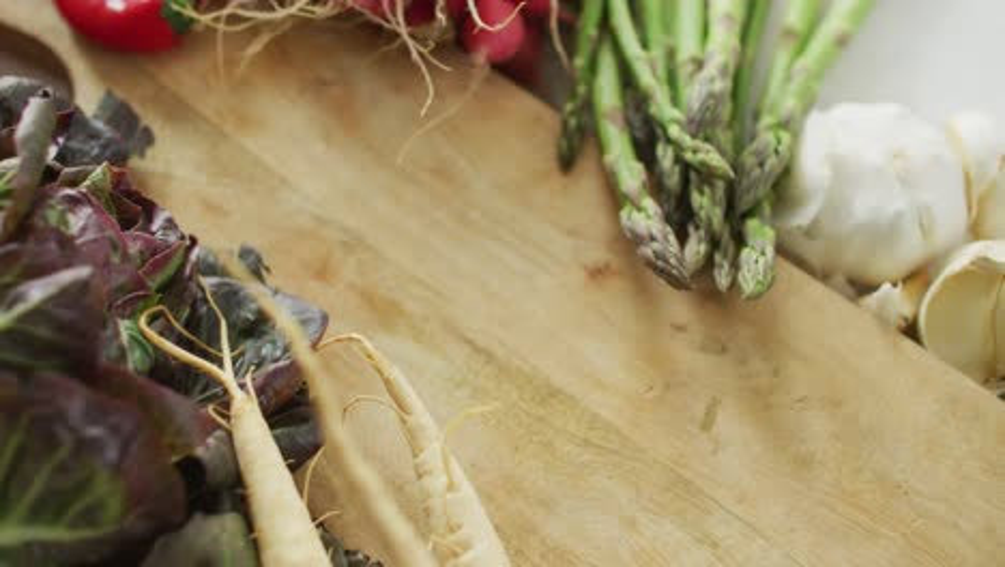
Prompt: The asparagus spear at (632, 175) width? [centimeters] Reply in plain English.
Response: To grasp the asparagus spear at (632, 175), the gripper must open about 1.0cm.

